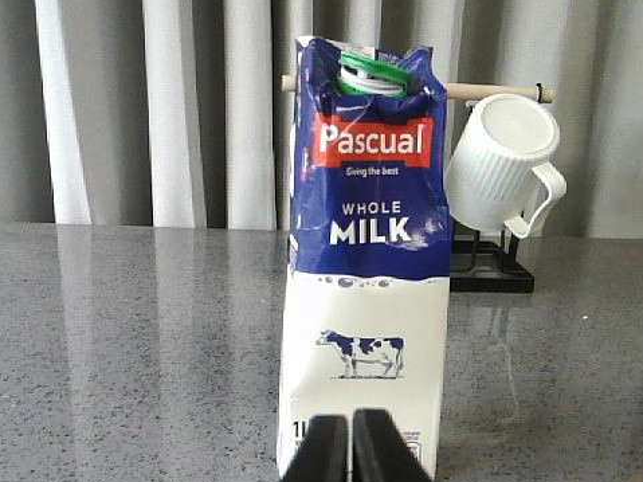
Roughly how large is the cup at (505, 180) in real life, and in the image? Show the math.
True size ≈ 11.7 cm
Endpoints: (485, 231), (538, 103)
Size in the image = √((538 − 485)² + (231 − 103)²) = 139 px
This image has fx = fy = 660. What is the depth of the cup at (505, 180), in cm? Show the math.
Distance = focal length × true size / size in the image = 660 × 11.7 / 139 = 55.6 cm
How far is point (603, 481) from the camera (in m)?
0.33
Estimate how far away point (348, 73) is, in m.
0.26
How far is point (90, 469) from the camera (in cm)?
31.8
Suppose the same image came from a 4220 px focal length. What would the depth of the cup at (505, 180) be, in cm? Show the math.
Distance = focal length × true size / size in the image = 4220 × 11.7 / 139 = 355.2 cm
